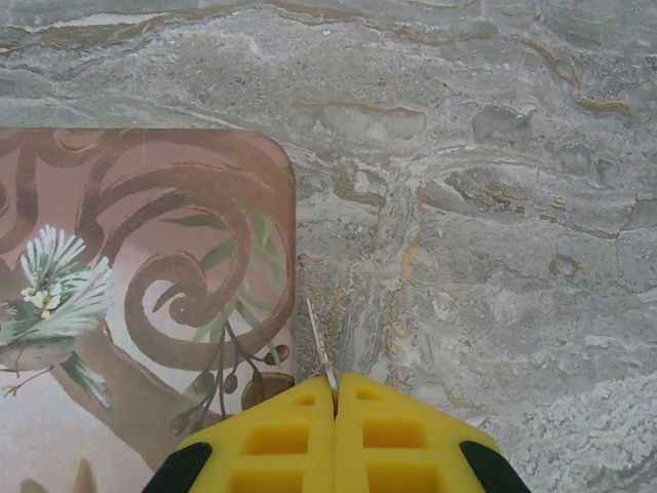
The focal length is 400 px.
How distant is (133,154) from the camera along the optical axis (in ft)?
0.38

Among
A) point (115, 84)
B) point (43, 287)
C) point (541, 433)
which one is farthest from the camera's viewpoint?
point (115, 84)

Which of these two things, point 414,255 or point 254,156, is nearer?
point 254,156

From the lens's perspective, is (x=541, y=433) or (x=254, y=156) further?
(x=541, y=433)

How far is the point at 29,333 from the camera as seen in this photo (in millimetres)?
99

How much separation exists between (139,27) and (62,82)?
48 millimetres

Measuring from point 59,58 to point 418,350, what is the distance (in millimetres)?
228

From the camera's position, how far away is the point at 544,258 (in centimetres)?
19.0

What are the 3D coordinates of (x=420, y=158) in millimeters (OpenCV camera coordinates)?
(45, -43, 199)

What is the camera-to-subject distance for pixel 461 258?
18.9 cm

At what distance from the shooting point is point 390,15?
0.22 m

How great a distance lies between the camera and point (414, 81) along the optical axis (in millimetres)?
208

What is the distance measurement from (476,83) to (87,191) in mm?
189

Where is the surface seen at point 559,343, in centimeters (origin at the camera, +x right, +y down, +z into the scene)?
(10.5, 4.4, 18.1)

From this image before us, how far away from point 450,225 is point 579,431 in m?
0.11

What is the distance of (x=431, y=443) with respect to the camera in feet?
0.21

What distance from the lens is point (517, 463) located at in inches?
6.66

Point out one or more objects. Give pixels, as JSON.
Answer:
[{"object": "key", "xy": [319, 344]}]
